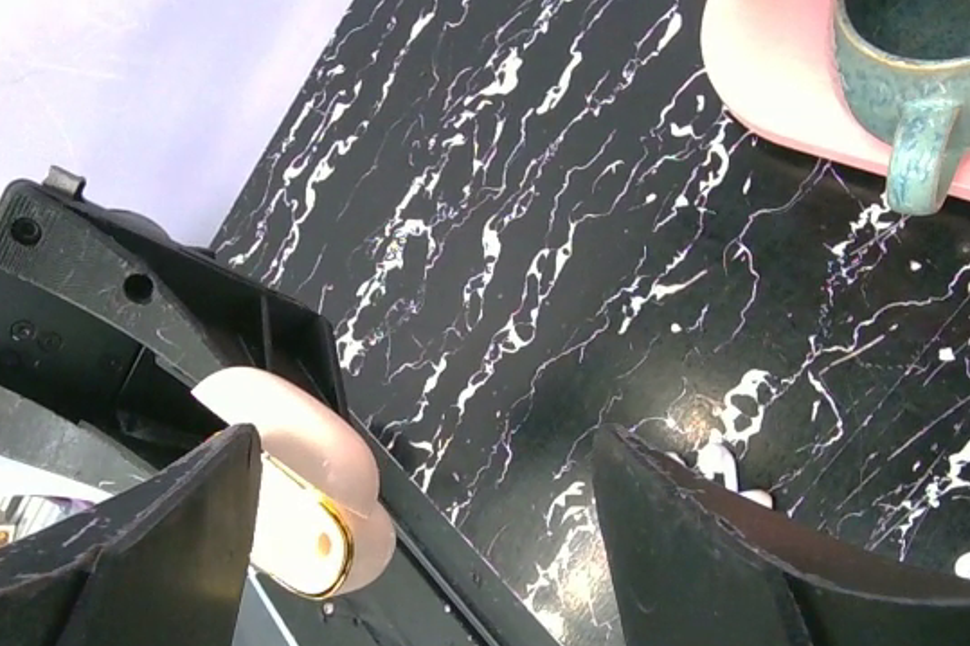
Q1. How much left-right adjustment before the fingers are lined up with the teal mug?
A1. 9.0 inches right.

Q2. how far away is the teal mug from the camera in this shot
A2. Approx. 12.8 inches.

